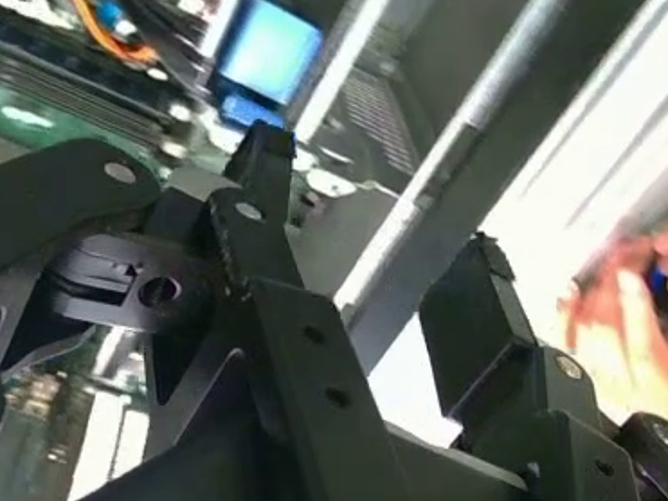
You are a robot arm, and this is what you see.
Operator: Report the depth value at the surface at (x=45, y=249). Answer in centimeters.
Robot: 8.4 cm
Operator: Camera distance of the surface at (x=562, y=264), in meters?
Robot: 0.467 m
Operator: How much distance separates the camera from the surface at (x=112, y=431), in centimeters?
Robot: 45.1 cm
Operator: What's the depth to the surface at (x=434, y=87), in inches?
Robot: 12.3 in
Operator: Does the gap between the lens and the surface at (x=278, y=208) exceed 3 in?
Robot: yes
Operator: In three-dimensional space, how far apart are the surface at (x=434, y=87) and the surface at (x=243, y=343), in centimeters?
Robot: 24.8 cm
